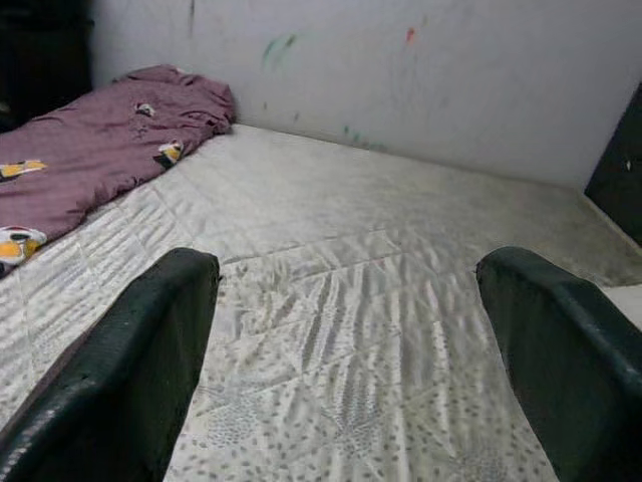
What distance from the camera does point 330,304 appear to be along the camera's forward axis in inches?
26.84

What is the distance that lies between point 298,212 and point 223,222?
179 millimetres

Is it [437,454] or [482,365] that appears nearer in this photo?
[437,454]

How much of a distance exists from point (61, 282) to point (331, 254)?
465mm

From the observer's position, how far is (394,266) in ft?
2.658

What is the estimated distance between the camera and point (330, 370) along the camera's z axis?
562 mm

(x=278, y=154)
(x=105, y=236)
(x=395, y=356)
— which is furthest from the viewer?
(x=278, y=154)

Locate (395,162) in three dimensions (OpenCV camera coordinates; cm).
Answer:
(24.5, -24.4, 136.5)

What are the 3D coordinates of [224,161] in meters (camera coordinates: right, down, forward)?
(-0.279, -0.209, 1.155)

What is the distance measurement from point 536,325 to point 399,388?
516mm

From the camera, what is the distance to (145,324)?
6.4 cm

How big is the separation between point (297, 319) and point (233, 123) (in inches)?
40.92

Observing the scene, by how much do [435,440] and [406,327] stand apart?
194 millimetres

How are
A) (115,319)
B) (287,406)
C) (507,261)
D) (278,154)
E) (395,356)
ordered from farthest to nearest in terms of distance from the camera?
1. (278,154)
2. (395,356)
3. (287,406)
4. (507,261)
5. (115,319)

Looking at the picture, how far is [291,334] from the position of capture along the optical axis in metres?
0.610

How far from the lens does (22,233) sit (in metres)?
0.695

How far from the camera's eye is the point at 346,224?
934 millimetres

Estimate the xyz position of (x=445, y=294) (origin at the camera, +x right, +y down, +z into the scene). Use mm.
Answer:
(229, 111, 757)

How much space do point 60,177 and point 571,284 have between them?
3.368 feet

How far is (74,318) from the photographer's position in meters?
0.579

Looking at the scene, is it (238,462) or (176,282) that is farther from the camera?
(238,462)

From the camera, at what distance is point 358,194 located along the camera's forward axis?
42.95 inches

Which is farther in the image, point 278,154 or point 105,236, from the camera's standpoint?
point 278,154
